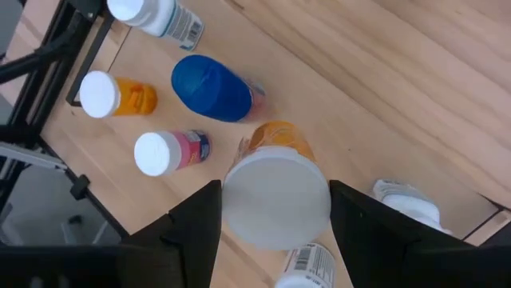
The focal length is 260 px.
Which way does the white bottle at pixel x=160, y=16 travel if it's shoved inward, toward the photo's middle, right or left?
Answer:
right
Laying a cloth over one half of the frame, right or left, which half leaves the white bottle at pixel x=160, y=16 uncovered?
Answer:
right
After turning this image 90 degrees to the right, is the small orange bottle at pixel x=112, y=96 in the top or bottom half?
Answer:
top
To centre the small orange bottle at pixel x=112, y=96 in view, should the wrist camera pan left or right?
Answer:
left
